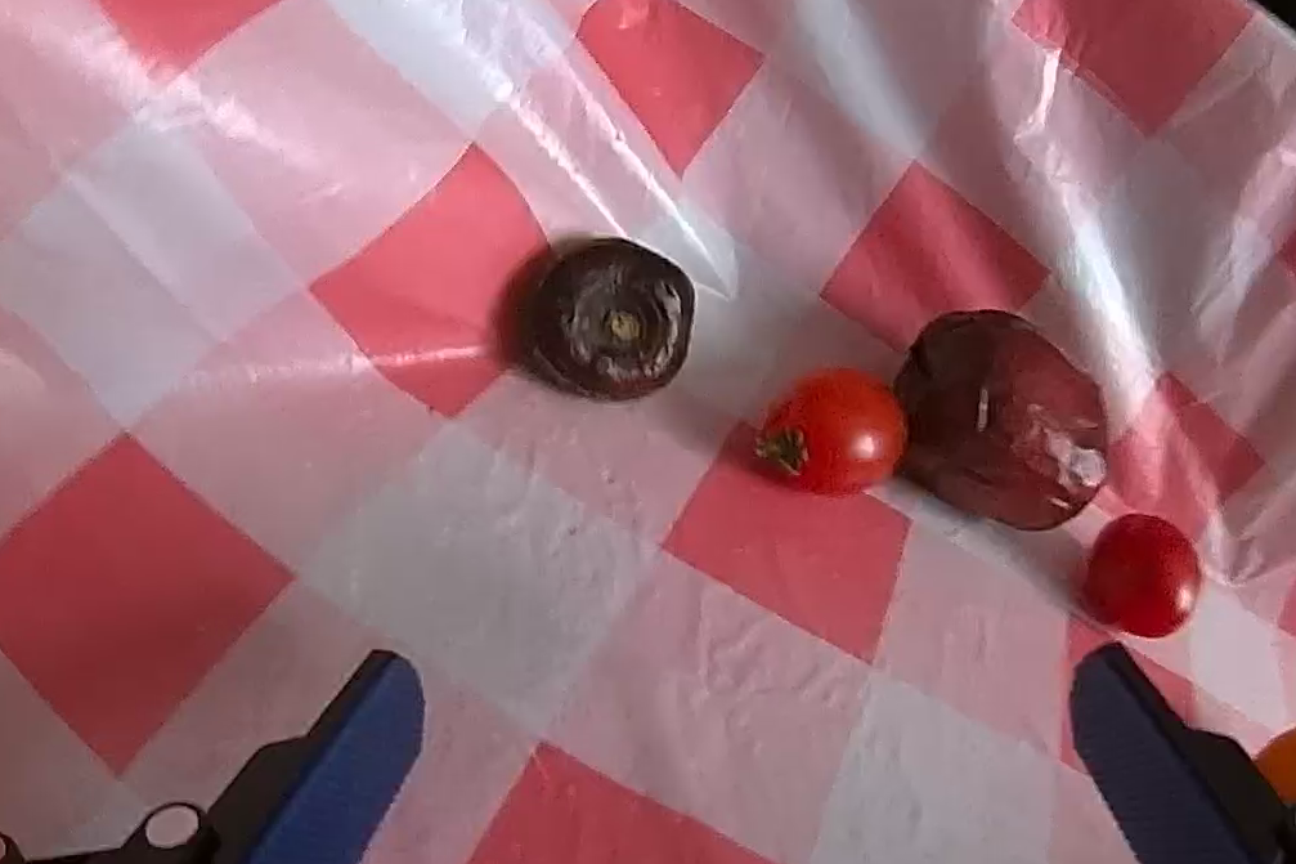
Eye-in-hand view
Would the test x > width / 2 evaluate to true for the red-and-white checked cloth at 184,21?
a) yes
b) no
b) no
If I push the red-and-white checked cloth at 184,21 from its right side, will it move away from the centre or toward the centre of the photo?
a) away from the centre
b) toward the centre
a) away from the centre
